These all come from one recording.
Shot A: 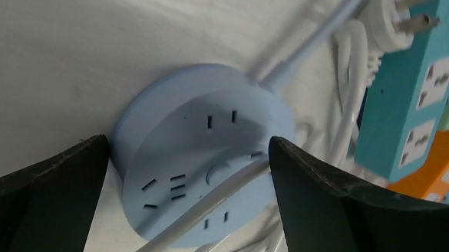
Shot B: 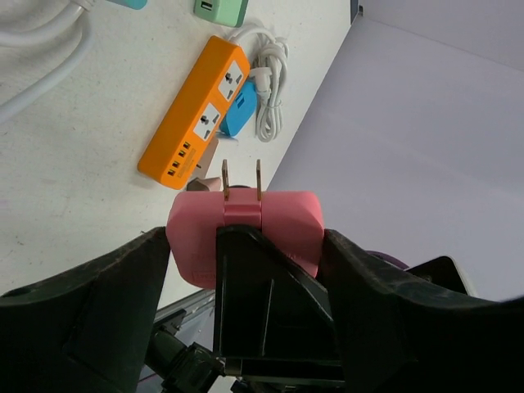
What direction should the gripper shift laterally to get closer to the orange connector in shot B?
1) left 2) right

1

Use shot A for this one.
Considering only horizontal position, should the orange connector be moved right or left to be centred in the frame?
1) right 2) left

2

